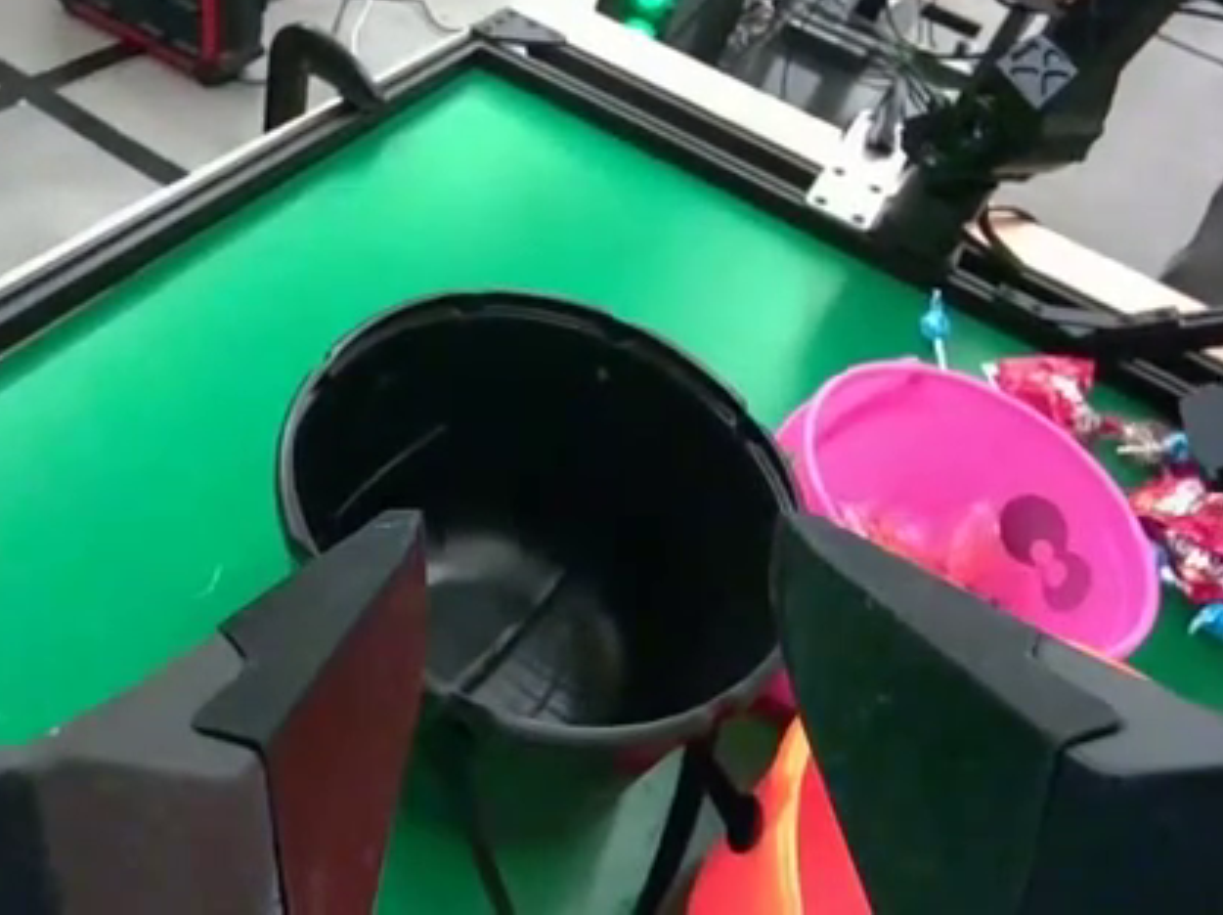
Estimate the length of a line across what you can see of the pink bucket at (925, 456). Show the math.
Real size ≈ 15.5 cm
Edge pixels: (808, 402), (1158, 581)
Size in the image = sqrt((1158 - 808)^2 + (581 - 402)^2) = 393 px
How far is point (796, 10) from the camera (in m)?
2.47
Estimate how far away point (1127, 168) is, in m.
2.66
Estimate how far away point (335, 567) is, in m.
0.09
